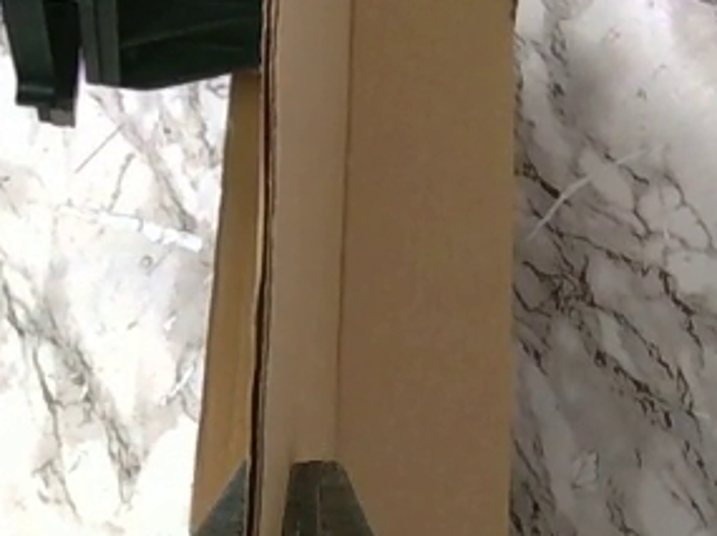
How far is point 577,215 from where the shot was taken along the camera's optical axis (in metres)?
0.296

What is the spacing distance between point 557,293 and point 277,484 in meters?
0.193

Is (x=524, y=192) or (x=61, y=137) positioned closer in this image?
(x=524, y=192)

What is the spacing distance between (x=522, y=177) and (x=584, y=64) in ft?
0.127

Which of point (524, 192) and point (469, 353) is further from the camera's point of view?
point (524, 192)

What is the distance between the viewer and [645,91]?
295 millimetres

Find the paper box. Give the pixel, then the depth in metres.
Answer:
[393,200], 0.196 metres

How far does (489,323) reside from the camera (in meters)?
0.207

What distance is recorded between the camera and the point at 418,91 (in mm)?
201

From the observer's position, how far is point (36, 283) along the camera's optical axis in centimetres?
42.8

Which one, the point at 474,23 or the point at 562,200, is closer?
the point at 474,23

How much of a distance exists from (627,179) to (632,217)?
0.46 inches

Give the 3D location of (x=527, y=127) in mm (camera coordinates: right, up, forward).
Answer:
(52, 43, 315)

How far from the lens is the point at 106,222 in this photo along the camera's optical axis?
0.412 metres

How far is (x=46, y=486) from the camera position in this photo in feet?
1.290

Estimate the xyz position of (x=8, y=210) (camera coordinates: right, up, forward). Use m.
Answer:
(-0.160, 0.026, 0.453)

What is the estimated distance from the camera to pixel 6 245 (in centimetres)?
44.8

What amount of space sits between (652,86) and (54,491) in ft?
0.883
